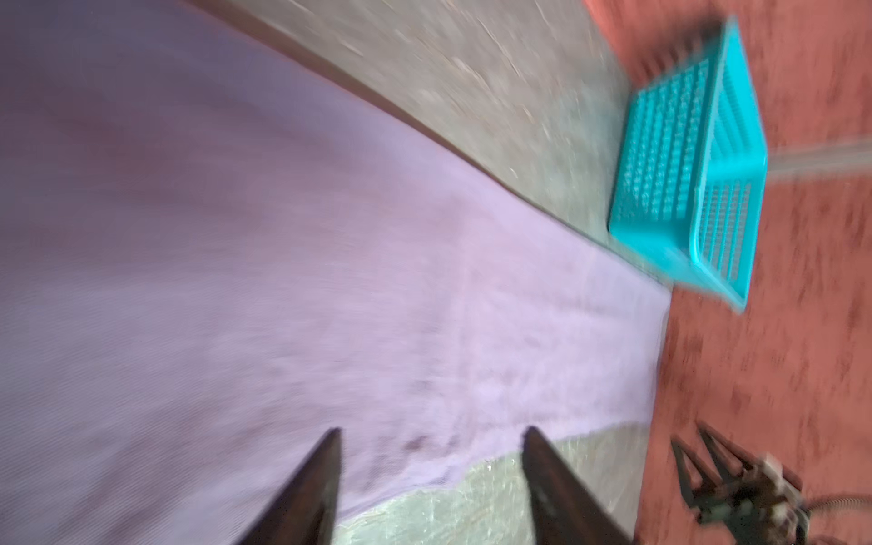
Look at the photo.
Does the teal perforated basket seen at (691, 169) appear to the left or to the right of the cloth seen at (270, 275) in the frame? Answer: right
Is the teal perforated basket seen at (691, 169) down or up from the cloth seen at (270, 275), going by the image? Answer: up
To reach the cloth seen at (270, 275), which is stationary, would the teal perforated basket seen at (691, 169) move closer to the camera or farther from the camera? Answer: closer
